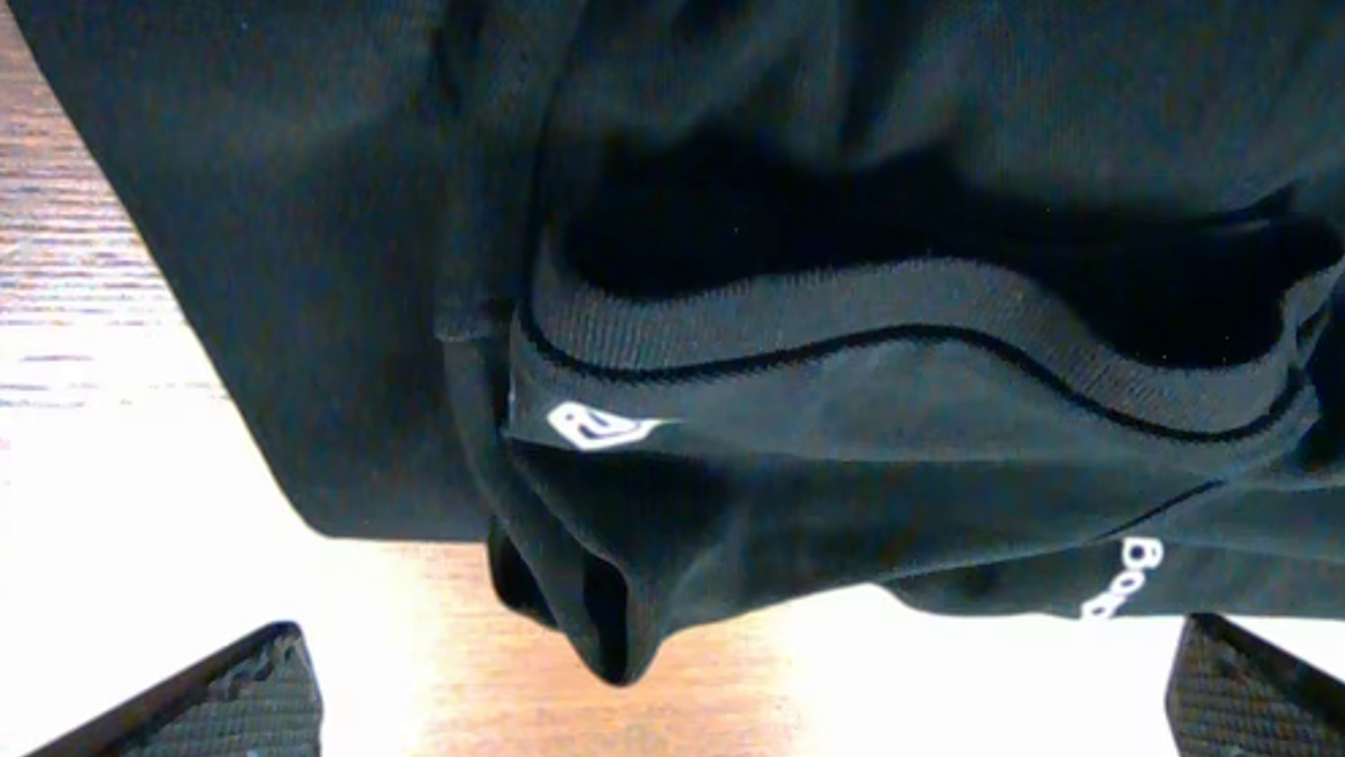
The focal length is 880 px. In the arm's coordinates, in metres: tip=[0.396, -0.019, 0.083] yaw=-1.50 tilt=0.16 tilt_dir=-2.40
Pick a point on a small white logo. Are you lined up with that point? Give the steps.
Small white logo: at (595, 430)
Spot straight below the gripper: (712, 382)
Gap right in the picture ≈ -0.020 m
Gap up in the picture ≈ -0.014 m
Picture right, in the arm's axes = (cos(yaw), sin(yaw)) = (cos(-1.50), sin(-1.50)) = (0.071, -0.997)
Picture up, in the arm's axes = (-sin(yaw), cos(yaw)) = (0.997, 0.071)
Move = gap right × picture right + gap up × picture up = -0.020 × (0.071, -0.997) + (-0.014) × (0.997, 0.071) = (-0.015, 0.019) m
Goal = tip + move = (0.396, -0.019) + (-0.015, 0.019) = (0.381, 0.000) m
Length of the move = √((-0.015)² + 0.019²) = 0.024 m
Lined up (within 0.02 m)? 0.024 ≥ 0.02, so no
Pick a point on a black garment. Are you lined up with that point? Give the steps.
Black garment: at (1015, 234)
Spot straight below the gripper: (712, 382)
Gap right in the picture ≈ 0.060 m
Gap up in the picture ≈ 0.008 m
Picture right, in the arm's axes = (cos(yaw), sin(yaw)) = (cos(-1.50), sin(-1.50)) = (0.071, -0.997)
Picture up, in the arm's axes = (-sin(yaw), cos(yaw)) = (0.997, 0.071)
Move = gap right × picture right + gap up × picture up = 0.060 × (0.071, -0.997) + 0.008 × (0.997, 0.071) = (0.012, -0.059) m
Goal = tip + move = (0.396, -0.019) + (0.012, -0.059) = (0.408, -0.078) m
Length of the move = √(0.012² + (-0.059)²) = 0.060 m
Lined up (within 0.02 m)? 0.060 ≥ 0.02, so no
